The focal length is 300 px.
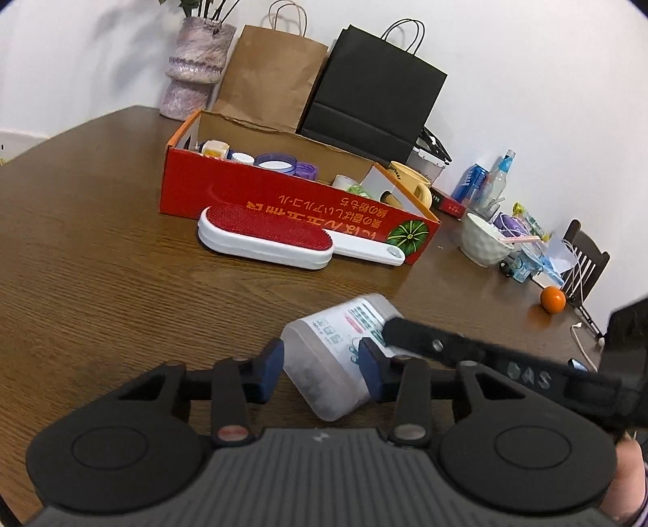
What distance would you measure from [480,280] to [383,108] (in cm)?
41.2

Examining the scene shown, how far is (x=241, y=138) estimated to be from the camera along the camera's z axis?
44.5 centimetres

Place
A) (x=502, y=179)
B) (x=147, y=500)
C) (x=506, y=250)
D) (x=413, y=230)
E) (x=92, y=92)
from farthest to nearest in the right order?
(x=502, y=179) → (x=92, y=92) → (x=506, y=250) → (x=413, y=230) → (x=147, y=500)

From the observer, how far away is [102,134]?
0.365m

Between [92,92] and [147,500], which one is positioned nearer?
[147,500]

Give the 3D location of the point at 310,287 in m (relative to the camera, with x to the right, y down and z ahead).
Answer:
(-0.012, 0.015, 0.271)

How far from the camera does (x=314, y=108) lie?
57.8 centimetres

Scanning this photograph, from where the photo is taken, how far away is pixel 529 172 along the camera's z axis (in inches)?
31.49

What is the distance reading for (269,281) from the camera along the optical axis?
256 millimetres

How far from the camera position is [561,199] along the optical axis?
858mm

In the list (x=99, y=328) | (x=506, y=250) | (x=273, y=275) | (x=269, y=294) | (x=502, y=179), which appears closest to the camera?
(x=99, y=328)

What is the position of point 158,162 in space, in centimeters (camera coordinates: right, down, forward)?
(-22.8, -14.9, 35.5)

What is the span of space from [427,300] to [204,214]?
0.853 ft

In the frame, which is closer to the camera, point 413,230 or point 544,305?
point 413,230

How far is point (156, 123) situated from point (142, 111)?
0.115 metres

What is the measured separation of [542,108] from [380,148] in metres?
0.616

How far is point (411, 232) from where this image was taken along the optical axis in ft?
1.178

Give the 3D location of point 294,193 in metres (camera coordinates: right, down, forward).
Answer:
(-0.028, -0.075, 0.289)

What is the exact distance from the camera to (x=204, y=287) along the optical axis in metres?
0.219

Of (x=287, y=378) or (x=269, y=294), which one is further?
(x=269, y=294)

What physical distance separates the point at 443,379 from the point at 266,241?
0.196 metres

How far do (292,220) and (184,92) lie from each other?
0.482 m

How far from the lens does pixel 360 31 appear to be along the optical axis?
488 millimetres
